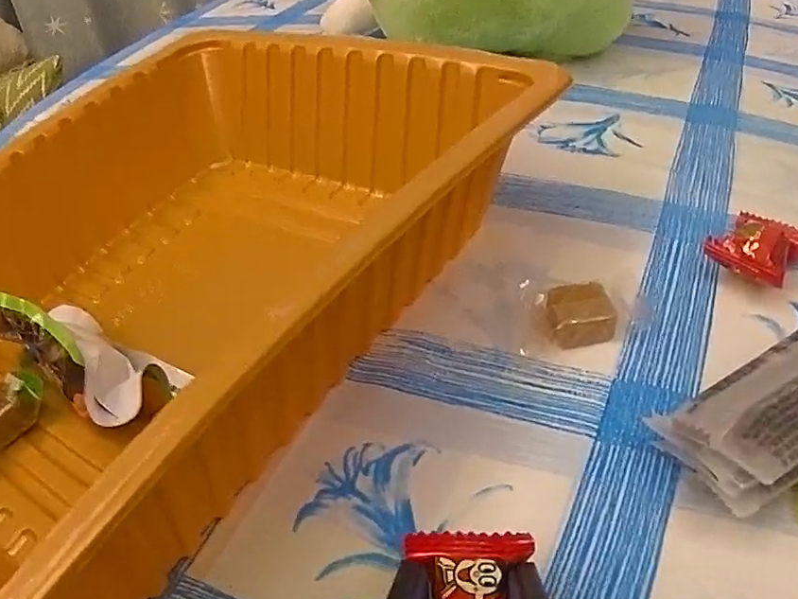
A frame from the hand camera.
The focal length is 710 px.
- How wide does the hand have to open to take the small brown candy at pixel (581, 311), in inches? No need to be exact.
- 1 inch.
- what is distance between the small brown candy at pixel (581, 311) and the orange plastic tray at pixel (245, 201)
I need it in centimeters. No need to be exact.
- 17 centimeters.
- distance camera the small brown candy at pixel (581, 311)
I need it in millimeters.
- 233 millimeters.
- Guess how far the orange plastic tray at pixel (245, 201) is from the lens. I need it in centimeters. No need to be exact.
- 31 centimeters.
